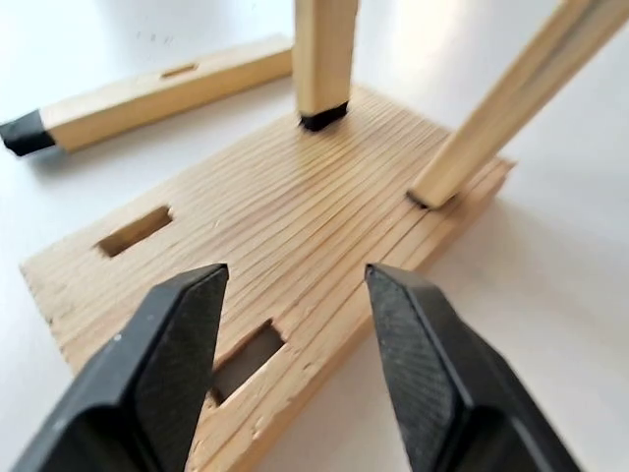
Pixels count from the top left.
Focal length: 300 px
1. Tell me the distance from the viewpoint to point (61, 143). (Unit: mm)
201 mm
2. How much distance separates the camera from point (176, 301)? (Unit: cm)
6.9 cm
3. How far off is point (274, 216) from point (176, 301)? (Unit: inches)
3.6 in
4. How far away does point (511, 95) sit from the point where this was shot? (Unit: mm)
109 mm
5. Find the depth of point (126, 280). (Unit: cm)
13.3 cm
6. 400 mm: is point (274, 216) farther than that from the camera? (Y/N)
N
